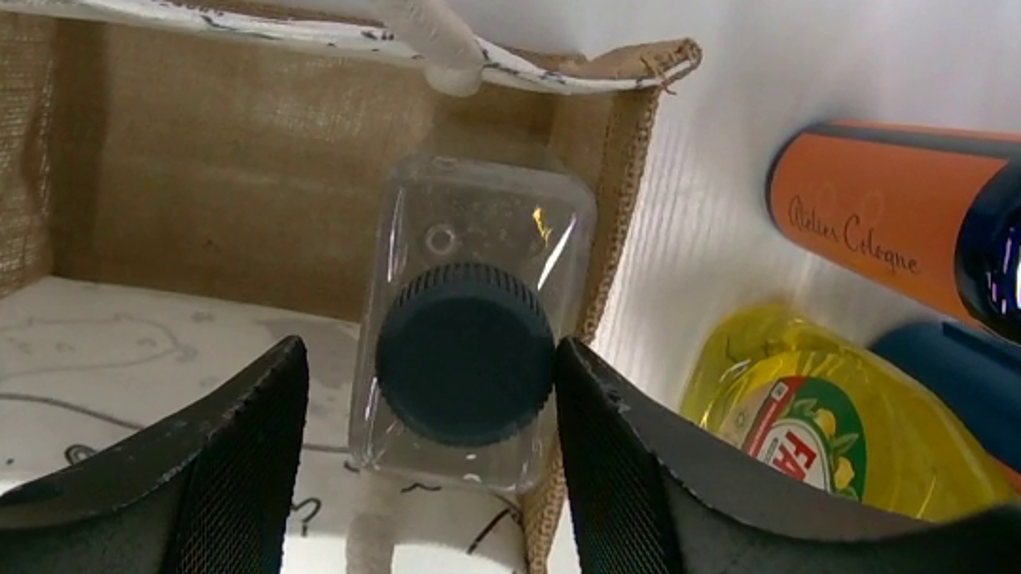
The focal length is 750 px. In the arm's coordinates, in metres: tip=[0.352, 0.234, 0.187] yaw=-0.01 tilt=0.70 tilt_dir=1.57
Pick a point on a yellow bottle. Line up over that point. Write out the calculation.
Yellow bottle: pixel (807, 400)
Where the gripper would land: (428, 345)
Error right in the picture ≈ 0.130 m
Error up in the picture ≈ -0.051 m
Picture right, in the arm's axes = (cos(yaw), sin(yaw)) = (cos(-0.01), sin(-0.01)) = (1.000, -0.010)
Picture up, in the arm's axes = (-sin(yaw), cos(yaw)) = (0.010, 1.000)
Move = error right × picture right + error up × picture up = 0.130 × (1.000, -0.010) + (-0.051) × (0.010, 1.000) = (0.129, -0.052) m
Goal = tip + move = (0.352, 0.234) + (0.129, -0.052) = (0.481, 0.182) m
Distance to move = √(0.129² + (-0.052)²) = 0.139 m
Lined up to begin with (within 0.02 m)? 0.139 ≥ 0.02, so no
